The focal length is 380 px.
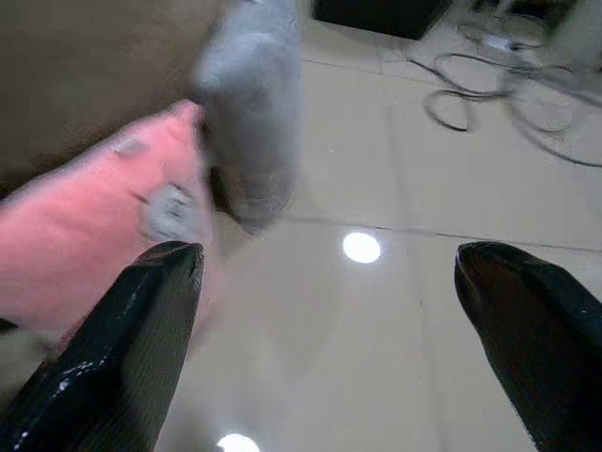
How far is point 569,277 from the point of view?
0.236ft

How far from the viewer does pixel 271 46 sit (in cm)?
50.4

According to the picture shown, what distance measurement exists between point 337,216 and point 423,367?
34.3 cm

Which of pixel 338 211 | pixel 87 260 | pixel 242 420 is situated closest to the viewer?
pixel 87 260

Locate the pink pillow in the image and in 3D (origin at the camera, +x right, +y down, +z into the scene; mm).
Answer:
(86,255), at (-193, 30, 349)

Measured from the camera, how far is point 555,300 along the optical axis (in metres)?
0.067

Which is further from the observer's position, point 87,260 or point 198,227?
point 198,227

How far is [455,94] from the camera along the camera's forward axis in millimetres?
1146

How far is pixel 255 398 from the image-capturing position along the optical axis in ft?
1.994

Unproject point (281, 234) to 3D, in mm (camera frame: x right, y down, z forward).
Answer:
(-35, 23, 787)

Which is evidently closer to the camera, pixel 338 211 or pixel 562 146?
pixel 338 211

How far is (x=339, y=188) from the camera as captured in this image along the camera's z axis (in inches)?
34.31

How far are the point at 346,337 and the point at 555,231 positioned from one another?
604 millimetres

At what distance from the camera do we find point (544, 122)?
1.150m

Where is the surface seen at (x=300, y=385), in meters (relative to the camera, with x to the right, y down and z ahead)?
(0.004, 0.267, 0.629)

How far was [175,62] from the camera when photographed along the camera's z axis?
47.5 cm

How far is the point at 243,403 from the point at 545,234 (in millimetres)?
778

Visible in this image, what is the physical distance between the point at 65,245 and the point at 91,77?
0.188 meters
